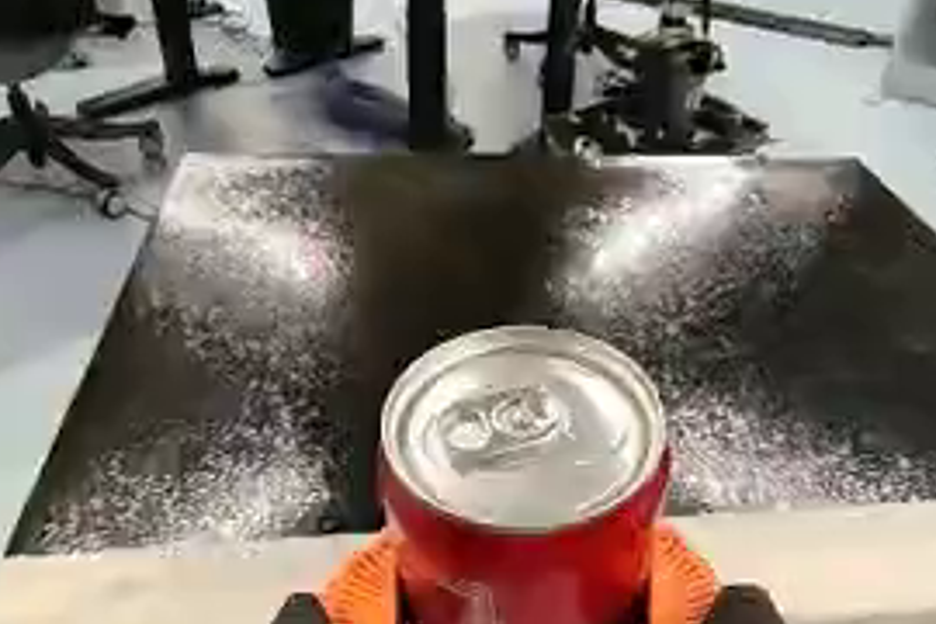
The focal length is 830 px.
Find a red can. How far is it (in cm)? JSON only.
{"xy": [528, 435], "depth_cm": 15.7}
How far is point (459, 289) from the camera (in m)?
0.420
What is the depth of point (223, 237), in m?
0.442
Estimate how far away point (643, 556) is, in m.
0.165
